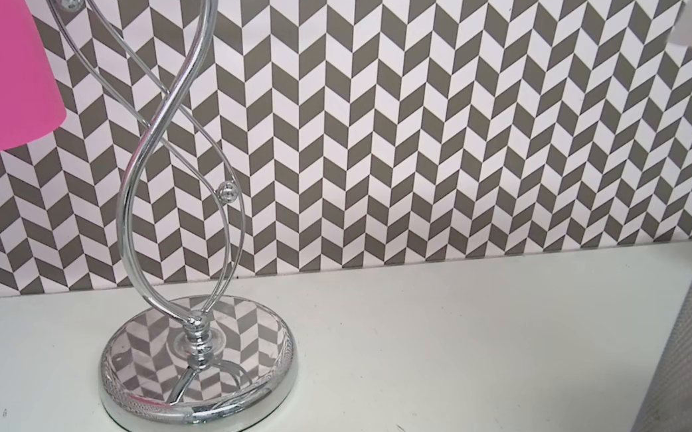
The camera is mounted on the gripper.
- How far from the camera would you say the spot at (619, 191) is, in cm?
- Approximately 60.3 centimetres.
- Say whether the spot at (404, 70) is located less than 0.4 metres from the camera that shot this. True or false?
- false
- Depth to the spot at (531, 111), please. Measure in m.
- Approximately 0.531 metres.
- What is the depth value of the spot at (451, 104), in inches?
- Around 19.7 inches.
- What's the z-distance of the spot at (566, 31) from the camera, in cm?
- 51.0 centimetres.
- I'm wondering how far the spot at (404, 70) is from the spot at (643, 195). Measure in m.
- Best guess: 0.342 metres.
